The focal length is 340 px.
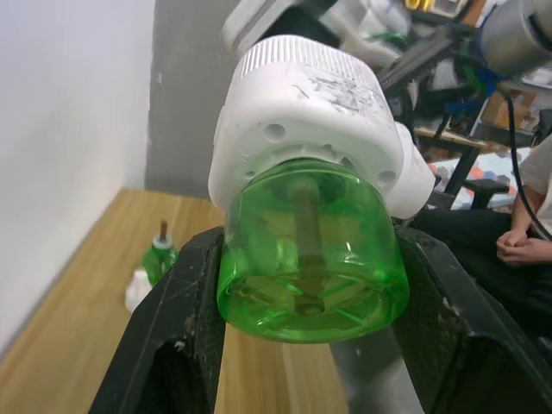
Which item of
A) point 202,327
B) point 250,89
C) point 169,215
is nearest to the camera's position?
point 202,327

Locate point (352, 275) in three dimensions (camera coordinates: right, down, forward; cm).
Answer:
(1.5, 1.4, 6.8)

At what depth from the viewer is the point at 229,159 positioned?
9.0 centimetres

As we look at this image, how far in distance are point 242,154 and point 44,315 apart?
0.328 meters

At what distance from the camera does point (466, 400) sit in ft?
0.202

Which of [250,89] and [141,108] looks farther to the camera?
[141,108]

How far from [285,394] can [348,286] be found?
27.4 centimetres

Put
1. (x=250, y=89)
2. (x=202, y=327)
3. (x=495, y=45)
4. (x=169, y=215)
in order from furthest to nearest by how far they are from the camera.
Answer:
(x=169, y=215)
(x=495, y=45)
(x=250, y=89)
(x=202, y=327)

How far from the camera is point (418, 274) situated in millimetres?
70

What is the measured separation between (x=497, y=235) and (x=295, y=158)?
1.129m

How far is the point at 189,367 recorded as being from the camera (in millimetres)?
59

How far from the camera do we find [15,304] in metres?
0.295

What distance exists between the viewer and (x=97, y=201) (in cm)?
46.6

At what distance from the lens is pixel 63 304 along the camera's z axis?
0.329 metres

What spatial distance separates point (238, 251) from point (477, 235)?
1121mm

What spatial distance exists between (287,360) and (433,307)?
0.980ft

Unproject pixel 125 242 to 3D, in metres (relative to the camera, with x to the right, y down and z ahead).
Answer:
(-0.194, 0.047, 0.436)

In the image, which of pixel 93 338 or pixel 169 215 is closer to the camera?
pixel 93 338

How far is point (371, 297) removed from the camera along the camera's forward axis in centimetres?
7.4

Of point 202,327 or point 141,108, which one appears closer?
point 202,327

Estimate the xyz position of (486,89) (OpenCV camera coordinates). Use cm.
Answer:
(18.4, -10.2, 29.5)

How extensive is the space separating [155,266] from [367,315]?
339mm

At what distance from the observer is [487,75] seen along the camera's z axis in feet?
0.943
